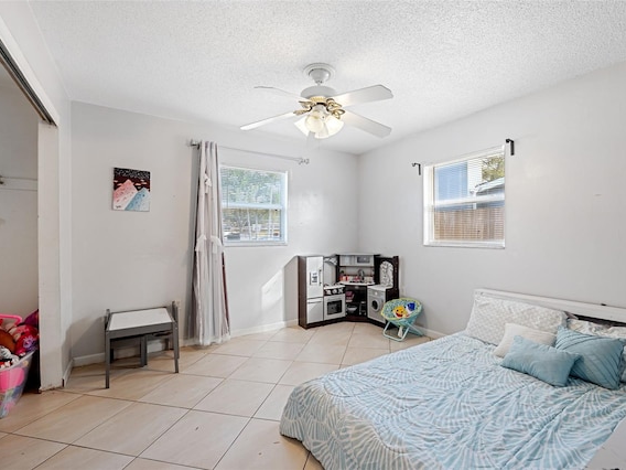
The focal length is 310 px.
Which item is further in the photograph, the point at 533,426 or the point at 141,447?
the point at 141,447

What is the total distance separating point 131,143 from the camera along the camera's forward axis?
11.0ft

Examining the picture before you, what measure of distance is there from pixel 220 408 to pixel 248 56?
260 cm

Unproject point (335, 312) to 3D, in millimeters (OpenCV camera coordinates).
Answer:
(341, 1119, 4418)

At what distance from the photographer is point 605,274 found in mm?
2277

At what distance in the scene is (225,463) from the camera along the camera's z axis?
1763 millimetres

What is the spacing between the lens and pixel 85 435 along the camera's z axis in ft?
6.76

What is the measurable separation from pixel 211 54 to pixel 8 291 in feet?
9.41

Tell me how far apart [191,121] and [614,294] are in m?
4.31

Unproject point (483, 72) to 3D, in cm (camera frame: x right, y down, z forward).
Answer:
(137, -130, 239)

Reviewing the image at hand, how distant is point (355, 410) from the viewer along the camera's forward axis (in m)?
1.63

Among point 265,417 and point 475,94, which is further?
point 475,94

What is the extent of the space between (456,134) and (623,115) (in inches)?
55.6

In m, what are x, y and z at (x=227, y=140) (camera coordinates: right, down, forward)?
(-1.03, -1.16, 3.83)

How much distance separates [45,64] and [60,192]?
3.16 ft

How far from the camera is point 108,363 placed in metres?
2.64

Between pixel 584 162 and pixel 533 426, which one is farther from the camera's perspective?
pixel 584 162

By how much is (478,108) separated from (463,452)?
10.00 ft

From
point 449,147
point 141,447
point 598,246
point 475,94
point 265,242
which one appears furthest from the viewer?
point 265,242

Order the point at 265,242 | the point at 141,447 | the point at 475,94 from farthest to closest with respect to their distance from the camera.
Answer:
the point at 265,242, the point at 475,94, the point at 141,447

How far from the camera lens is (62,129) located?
2.77m

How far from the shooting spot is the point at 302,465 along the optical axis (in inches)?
68.3

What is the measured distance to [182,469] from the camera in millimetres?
1734
